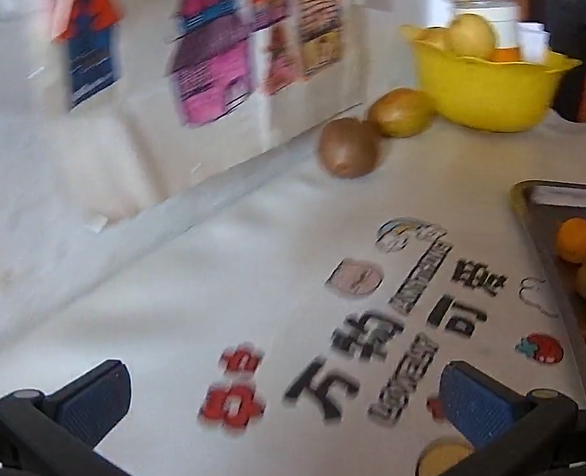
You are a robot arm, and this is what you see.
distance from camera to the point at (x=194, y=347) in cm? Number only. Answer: 26.0
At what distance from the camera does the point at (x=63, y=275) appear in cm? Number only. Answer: 28.1
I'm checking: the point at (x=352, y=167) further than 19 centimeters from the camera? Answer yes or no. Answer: yes
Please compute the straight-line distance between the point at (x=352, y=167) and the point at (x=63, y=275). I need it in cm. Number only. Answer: 25.2
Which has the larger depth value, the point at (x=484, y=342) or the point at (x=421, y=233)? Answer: point at (x=421, y=233)
